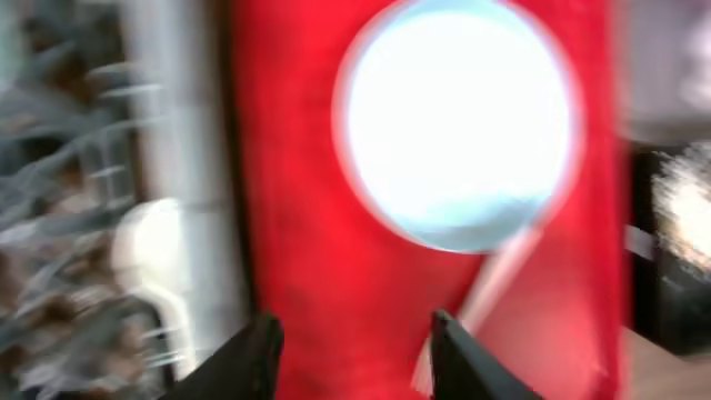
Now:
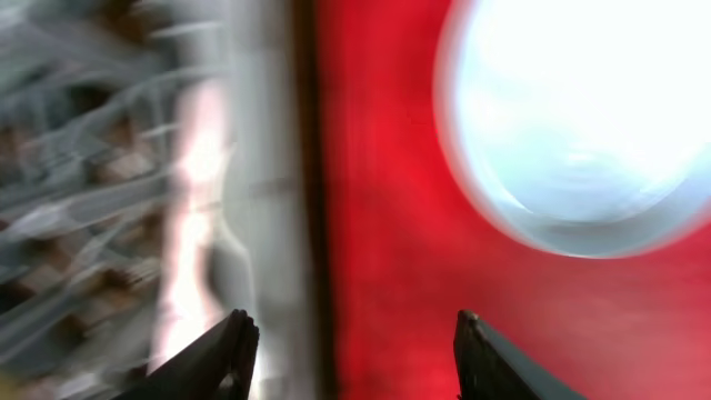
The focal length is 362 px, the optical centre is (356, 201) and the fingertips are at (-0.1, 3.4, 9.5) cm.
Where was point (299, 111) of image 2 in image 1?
[228, 152]
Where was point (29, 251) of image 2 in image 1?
out of view
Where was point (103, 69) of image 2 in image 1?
[58, 123]
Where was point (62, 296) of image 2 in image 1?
[7, 326]
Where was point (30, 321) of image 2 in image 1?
out of view
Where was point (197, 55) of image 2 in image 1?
[141, 110]
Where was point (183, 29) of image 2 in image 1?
[131, 90]
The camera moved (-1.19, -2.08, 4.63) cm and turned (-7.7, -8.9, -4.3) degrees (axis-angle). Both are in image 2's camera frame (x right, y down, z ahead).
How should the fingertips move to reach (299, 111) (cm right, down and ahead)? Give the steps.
Same point in image 1: (228, 152)
Lens distortion: small
With the camera's turn undone = (228, 152) rotated by (7.7, 8.9, 4.3) degrees = (291, 97)
Disparity in y = 97 - 111 = -14 px
Pixels from centre = 97 - 201 = -104 px
Depth = (focal length * move down - pixels from centre * move ahead) / disparity = (362 * (-2.08) - (-104) * 4.63) / (-14) = (-752.96 - (-481.52)) / (-14) = -271.44 / (-14) = 19.4 cm
Right of the camera = (x - centre x) * depth / focal length = (299 - 356) * 19.4 / 362 = -3.1 cm
Down from the camera = (y - centre y) * depth / focal length = (111 - 201) * 19.4 / 362 = -4.8 cm
From the fingertips = (right, down, depth) - fingertips = (-3.1, -4.8, 19.4) - (-0.1, 3.4, 9.5) = (-3.0, -8.2, 9.9) cm
Between the fingers? no
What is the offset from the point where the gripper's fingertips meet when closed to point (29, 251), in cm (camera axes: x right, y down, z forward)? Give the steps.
Same point in image 1: out of view, so can't triangulate
Depth by eye ≈ 17.6 cm
Right of the camera ≈ -16.1 cm
Down from the camera ≈ 2.5 cm
From the fingertips = (right, down, depth) - fingertips = (-16.1, 2.5, 17.6) - (-0.1, 3.4, 9.5) = (-16.0, -0.9, 8.1) cm
Between the fingers? no
